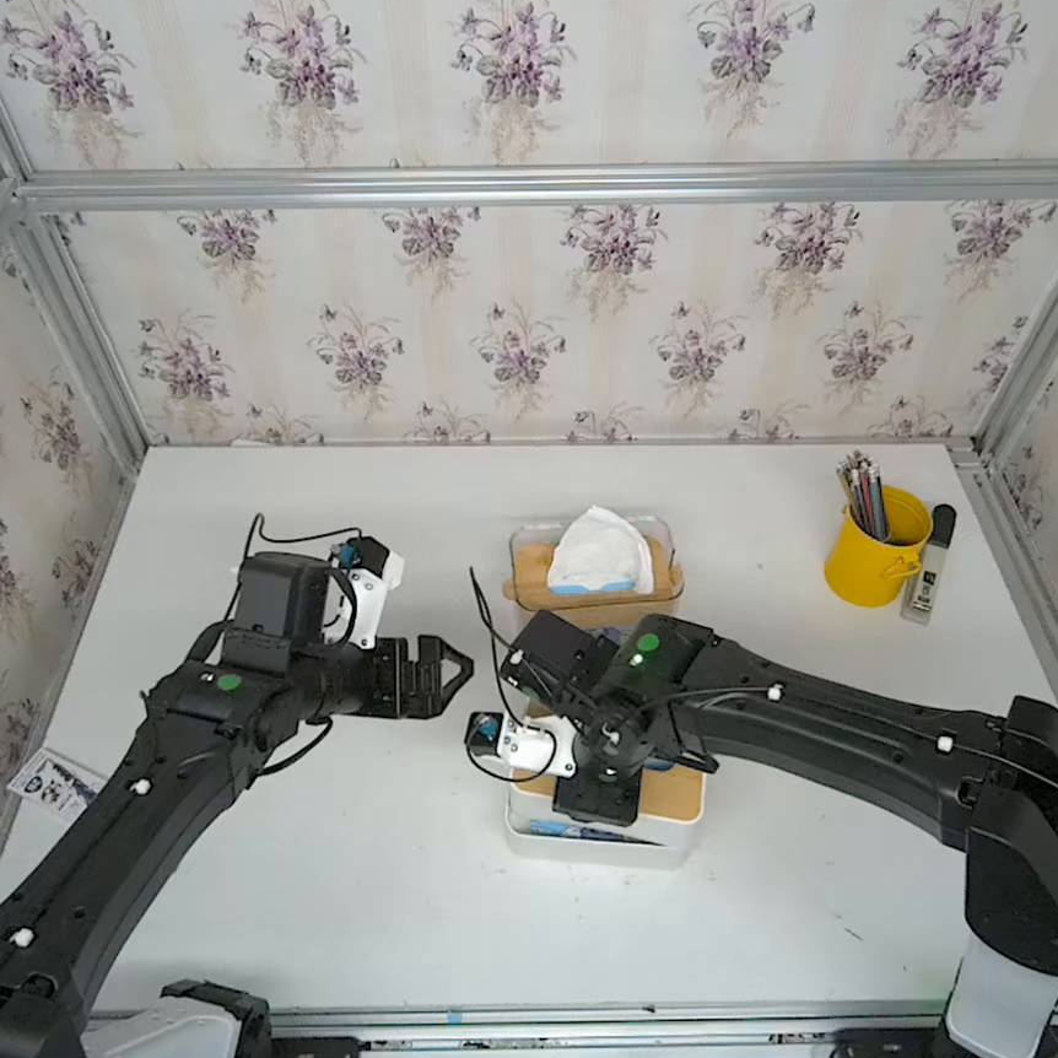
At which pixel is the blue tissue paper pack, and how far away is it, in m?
(598, 554), 0.984 m
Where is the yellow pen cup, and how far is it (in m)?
(864, 571), 1.003 m
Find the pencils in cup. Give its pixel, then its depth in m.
(861, 480), 0.970 m
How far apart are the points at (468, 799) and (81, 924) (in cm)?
49.8
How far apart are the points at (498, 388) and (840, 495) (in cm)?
46.9
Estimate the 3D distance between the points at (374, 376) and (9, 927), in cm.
86.1
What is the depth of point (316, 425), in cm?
124.1
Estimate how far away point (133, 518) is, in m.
1.147
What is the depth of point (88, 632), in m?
1.043
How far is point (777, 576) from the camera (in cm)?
109.8
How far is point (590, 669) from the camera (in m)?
0.646
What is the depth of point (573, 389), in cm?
121.6
